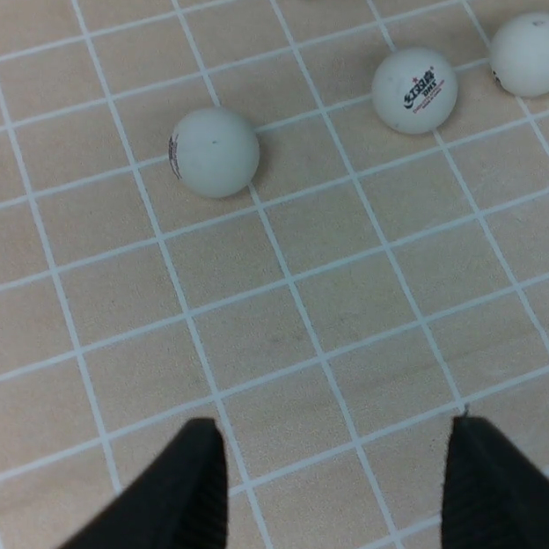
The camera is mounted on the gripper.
The camera depth at the table tennis ball at pixel x=413, y=78 is 0.357 m.
The width of the table tennis ball at pixel x=413, y=78 is 0.039 m.
